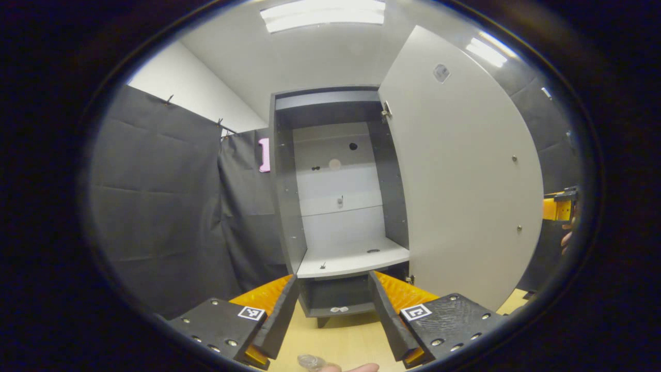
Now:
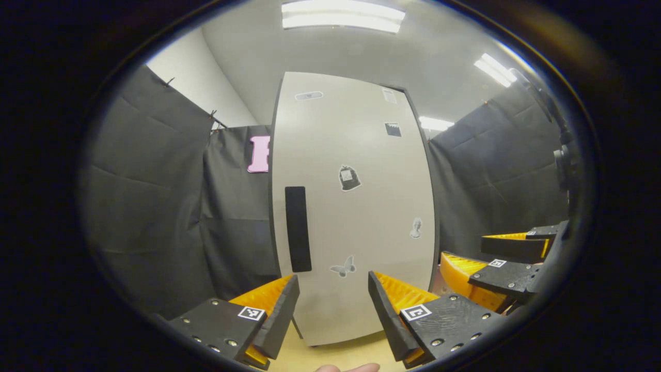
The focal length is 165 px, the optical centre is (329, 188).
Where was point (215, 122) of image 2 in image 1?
[223, 129]
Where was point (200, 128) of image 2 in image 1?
[209, 137]
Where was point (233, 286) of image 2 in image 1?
[254, 276]
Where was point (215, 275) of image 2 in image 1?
[238, 267]
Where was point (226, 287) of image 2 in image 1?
[248, 278]
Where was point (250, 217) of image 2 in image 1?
[266, 212]
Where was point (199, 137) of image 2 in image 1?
[210, 145]
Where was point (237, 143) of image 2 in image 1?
[247, 147]
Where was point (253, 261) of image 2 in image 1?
[272, 251]
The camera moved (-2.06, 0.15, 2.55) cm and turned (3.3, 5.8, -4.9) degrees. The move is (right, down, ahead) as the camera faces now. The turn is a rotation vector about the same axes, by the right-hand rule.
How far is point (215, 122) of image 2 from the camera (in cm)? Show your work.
Match in image 1: (223, 129)
Lens distortion: too large to triangulate
Depth: about 30.2 cm
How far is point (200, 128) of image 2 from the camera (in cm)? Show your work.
Match in image 1: (209, 137)
Lens distortion: too large to triangulate
Depth: about 24.5 cm
